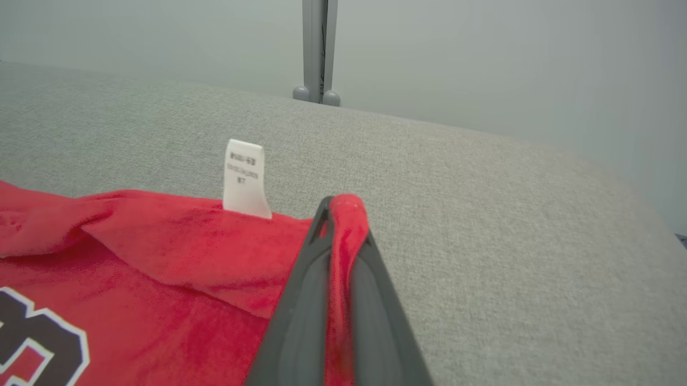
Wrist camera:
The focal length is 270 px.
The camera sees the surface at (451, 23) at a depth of 44.3 centimeters.
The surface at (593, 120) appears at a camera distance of 49.7 centimeters.
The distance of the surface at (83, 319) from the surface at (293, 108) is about 24.5 centimeters.
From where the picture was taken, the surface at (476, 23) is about 43.5 centimeters away.
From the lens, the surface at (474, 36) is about 45.0 centimeters away.
